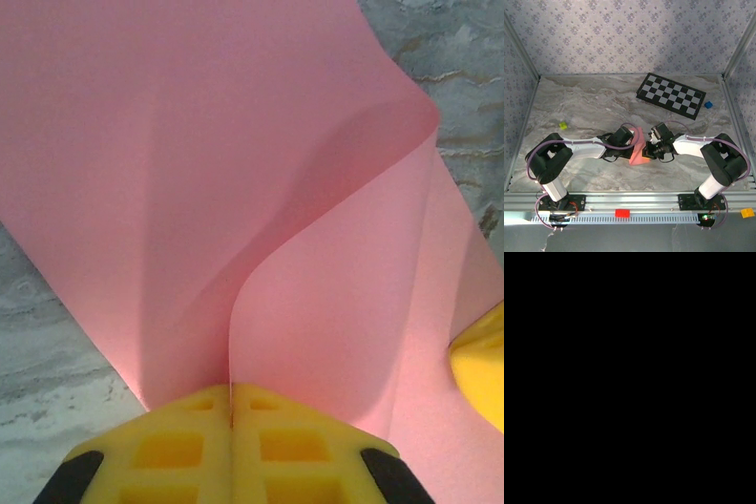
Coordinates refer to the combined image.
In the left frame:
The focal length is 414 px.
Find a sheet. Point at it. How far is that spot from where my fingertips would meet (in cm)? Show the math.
Where the fingertips would meet: at (228, 407), depth ~ 9.3 cm
Sheet: at (198, 189), depth ~ 9.1 cm
Ahead = object depth - fingertip depth = 9.1 - 9.3 = -0.2 cm
Right of the fingertips ~ -0.7 cm
Down from the fingertips ~ -4.9 cm
Distance = sqrt(ahead**2 + right**2 + down**2) = sqrt((-0.2)**2 + (-0.7)**2 + (-4.9)**2) = 5.0 cm
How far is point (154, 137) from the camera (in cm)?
8.9
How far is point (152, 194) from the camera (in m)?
0.089
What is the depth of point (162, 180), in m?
0.089
